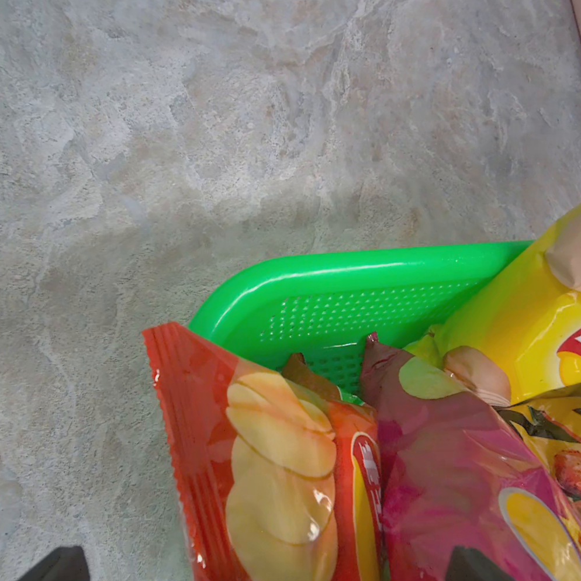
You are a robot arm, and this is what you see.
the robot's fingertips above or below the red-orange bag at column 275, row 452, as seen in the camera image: Below
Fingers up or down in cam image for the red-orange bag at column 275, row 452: Up
